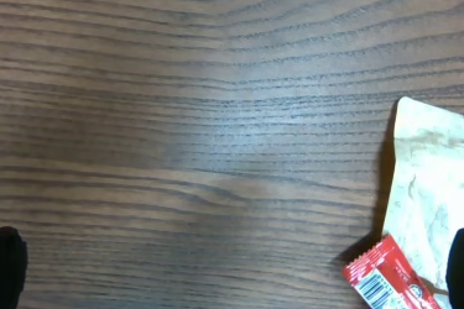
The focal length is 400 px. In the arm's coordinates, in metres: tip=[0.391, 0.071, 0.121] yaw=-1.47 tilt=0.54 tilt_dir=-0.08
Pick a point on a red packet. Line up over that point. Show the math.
Red packet: at (382, 276)
Where the gripper would land: (205, 187)
Error right in the picture ≈ 0.094 m
Error up in the picture ≈ -0.046 m
Picture right, in the arm's axes = (cos(yaw), sin(yaw)) = (cos(-1.47), sin(-1.47)) = (0.101, -0.995)
Picture up, in the arm's axes = (-sin(yaw), cos(yaw)) = (0.995, 0.101)
Move = error right × picture right + error up × picture up = 0.094 × (0.101, -0.995) + (-0.046) × (0.995, 0.101) = (-0.036, -0.098) m
New position = tip + move = (0.391, 0.071) + (-0.036, -0.098) = (0.355, -0.027) m
Distance to move = √((-0.036)² + (-0.098)²) = 0.104 m
Lined up to begin with (within 0.02 m)? 0.104 ≥ 0.02, so no
